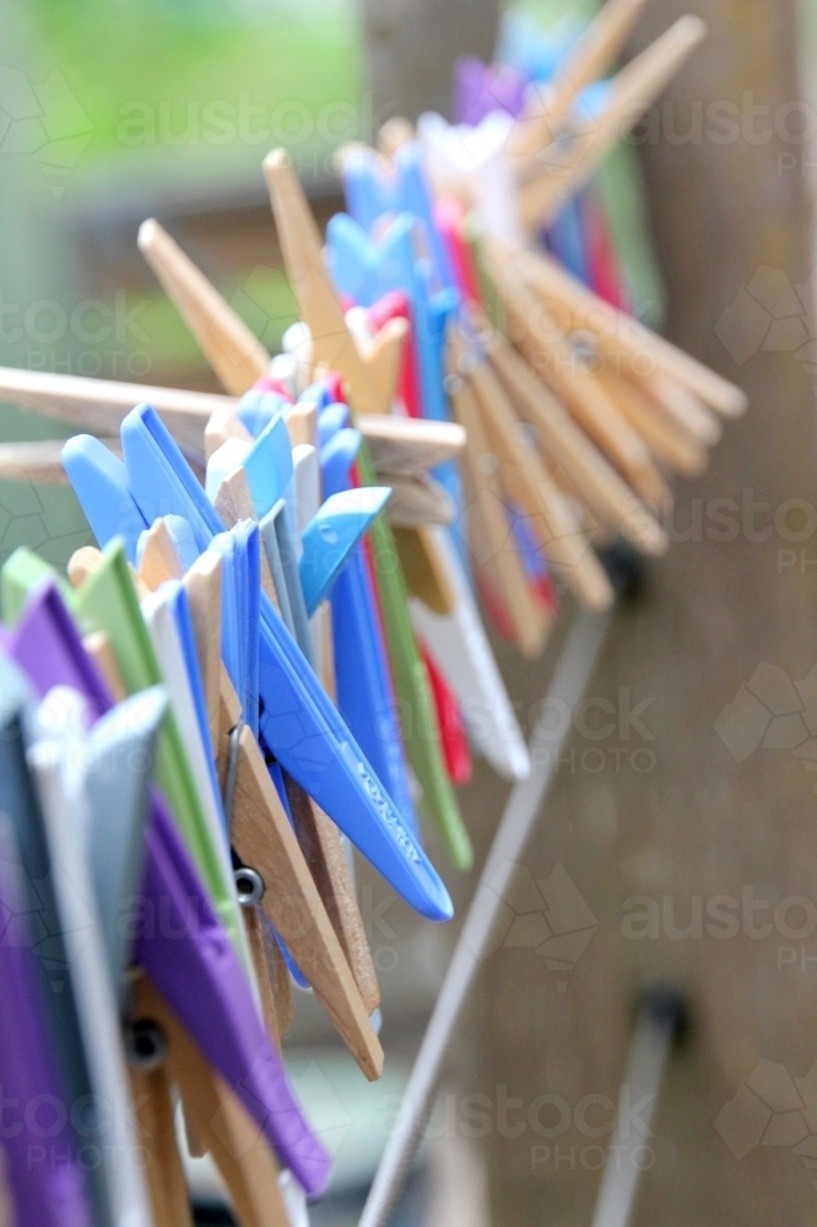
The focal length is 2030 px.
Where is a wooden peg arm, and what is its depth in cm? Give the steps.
Pixel: (205, 312)
Edge pixels: (142, 222), (254, 382)
Apparent size = √((254 - 142)² + (382 - 222)²) = 195 px
Actual size ≈ 2.9 cm
Distance from the camera = focal length · actual size / apparent size = 2030 · 2.9 / 195 = 30.2 cm
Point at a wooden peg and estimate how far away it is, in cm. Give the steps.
Pixel: (298, 903)
Edge pixels: (242, 731), (372, 1077)
Apparent size = √((372 - 242)² + (1077 - 731)²) = 370 px
Actual size ≈ 4.1 cm
Distance from the camera = focal length · actual size / apparent size = 2030 · 4.1 / 370 = 22.5 cm
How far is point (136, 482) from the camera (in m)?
0.229
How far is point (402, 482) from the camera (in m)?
0.297
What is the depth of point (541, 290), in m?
0.398
